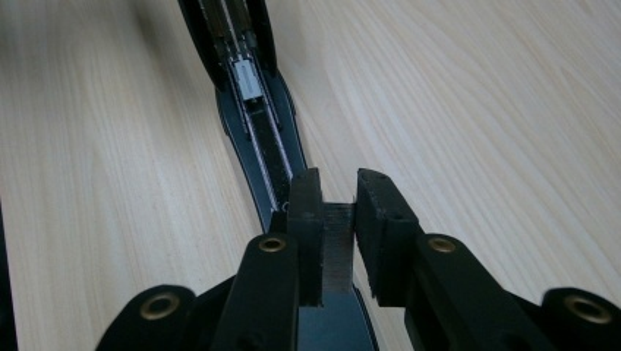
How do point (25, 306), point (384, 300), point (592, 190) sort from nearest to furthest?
1. point (384, 300)
2. point (25, 306)
3. point (592, 190)

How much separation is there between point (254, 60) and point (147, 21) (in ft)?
0.434

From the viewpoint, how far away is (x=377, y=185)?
93 millimetres

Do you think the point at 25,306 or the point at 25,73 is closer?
the point at 25,306

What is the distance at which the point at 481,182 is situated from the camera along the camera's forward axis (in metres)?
0.224

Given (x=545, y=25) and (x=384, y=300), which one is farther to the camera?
(x=545, y=25)

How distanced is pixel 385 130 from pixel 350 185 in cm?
5.0

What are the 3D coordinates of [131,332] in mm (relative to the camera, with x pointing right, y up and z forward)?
(-29, -26, 52)

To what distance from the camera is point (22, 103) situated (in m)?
0.245

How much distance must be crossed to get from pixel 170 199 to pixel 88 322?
0.089 m

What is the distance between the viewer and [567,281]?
8.03 inches

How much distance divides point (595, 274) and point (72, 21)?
43.9 centimetres

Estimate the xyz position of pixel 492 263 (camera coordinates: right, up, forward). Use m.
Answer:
(0.121, -0.058, 0.207)

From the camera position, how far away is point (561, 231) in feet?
0.701

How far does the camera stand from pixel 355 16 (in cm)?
26.9

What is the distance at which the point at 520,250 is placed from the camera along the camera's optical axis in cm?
21.0

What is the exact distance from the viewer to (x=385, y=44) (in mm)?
260
